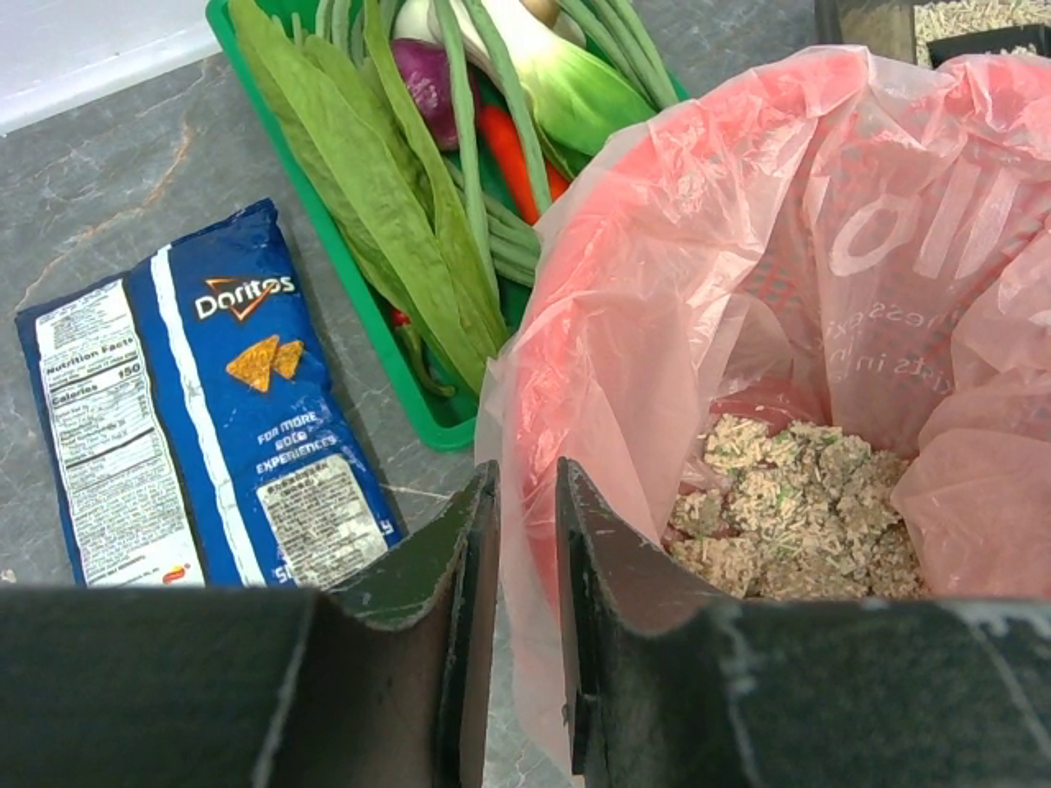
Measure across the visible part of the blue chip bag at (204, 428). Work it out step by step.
True size ≈ 16.6 cm
Edges: (58, 485), (331, 380)
Size in the image = √((331 - 58)² + (485 - 380)²) = 292 px
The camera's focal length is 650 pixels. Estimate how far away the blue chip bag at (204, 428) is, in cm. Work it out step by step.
Distance = focal length · true size / size in the image = 650 · 16.6 / 292 = 37.0 cm
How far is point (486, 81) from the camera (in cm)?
42.3
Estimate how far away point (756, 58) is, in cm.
49.7
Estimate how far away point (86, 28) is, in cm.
46.9
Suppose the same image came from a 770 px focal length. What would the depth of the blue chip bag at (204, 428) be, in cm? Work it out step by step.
Distance = focal length · true size / size in the image = 770 · 16.6 / 292 = 43.8 cm
